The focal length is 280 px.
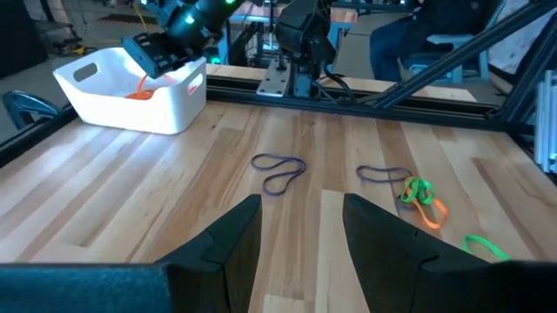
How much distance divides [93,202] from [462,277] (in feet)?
1.202

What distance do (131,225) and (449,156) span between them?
0.434 m

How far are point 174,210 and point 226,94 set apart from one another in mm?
275

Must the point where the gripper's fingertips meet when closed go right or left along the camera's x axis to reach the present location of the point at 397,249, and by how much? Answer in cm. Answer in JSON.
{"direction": "right", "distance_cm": 1.8}

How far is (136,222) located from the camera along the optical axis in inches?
11.84

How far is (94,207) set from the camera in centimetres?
31.3

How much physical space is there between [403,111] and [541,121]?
0.635 feet

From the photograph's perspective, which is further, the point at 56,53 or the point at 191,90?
the point at 56,53

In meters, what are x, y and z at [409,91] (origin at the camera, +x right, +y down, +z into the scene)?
(0.220, -0.114, 0.477)

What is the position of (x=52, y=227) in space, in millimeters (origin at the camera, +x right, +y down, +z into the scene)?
(-237, 71, 290)

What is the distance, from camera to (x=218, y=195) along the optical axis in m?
0.338

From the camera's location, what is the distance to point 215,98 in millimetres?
529

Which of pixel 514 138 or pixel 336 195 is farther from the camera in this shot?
pixel 514 138

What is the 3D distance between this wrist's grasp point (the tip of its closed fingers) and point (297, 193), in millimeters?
237

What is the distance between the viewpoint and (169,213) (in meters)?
0.311

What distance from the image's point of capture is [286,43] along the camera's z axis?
45.3cm

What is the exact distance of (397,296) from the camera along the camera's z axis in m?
0.068

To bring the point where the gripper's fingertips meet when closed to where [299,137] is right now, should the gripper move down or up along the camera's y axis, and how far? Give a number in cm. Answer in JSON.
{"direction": "up", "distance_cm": 5.2}

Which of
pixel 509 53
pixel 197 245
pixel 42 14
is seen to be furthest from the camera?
pixel 42 14

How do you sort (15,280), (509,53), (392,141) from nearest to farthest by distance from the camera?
(15,280)
(392,141)
(509,53)

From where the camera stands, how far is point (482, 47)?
1.346ft

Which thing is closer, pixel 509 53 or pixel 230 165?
pixel 230 165

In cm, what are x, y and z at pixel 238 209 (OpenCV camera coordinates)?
(-1.3, 1.6, 8.9)

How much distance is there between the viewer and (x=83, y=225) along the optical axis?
293 millimetres

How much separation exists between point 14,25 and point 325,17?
3.486 meters

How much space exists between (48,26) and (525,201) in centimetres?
453.7

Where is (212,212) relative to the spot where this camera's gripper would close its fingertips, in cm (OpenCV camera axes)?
(-8.6, 4.1, 20.6)
